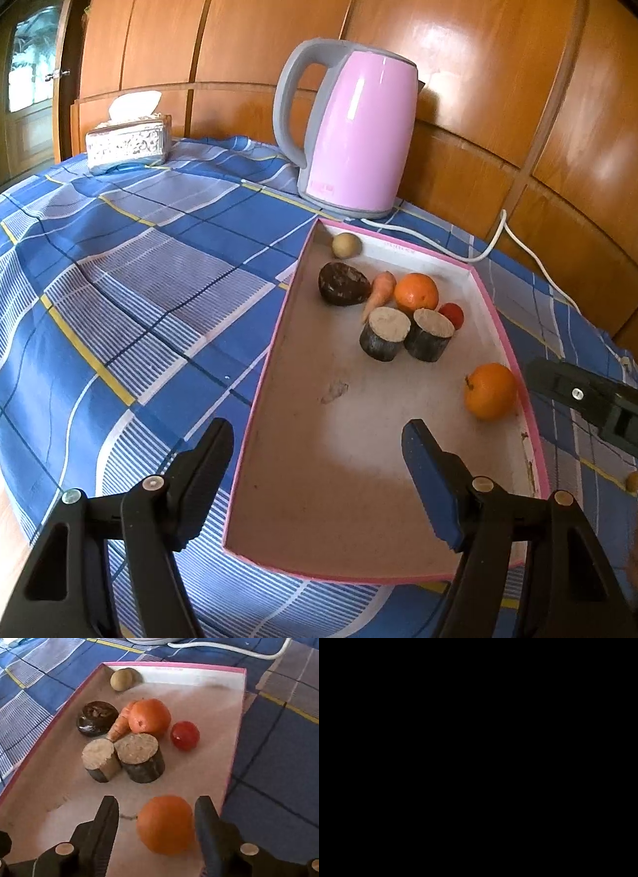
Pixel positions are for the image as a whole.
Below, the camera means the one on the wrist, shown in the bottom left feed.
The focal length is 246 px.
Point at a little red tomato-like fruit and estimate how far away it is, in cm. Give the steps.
Location: (185, 735)
Edges: (169, 736), (200, 736)
Size in pixels = 200 - 169 = 31 px
True size ~ 2.6 cm
Depth = focal length * true size / size in pixels = 246 * 2.6 / 31 = 20.6 cm
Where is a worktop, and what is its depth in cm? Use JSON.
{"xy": [301, 746], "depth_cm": 20.4}
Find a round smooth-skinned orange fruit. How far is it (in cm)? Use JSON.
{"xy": [167, 823], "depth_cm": 14.3}
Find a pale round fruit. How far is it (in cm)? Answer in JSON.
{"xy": [121, 679], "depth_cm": 28.9}
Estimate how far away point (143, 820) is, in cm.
15.0
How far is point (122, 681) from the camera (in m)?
0.29
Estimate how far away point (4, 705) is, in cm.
37.3
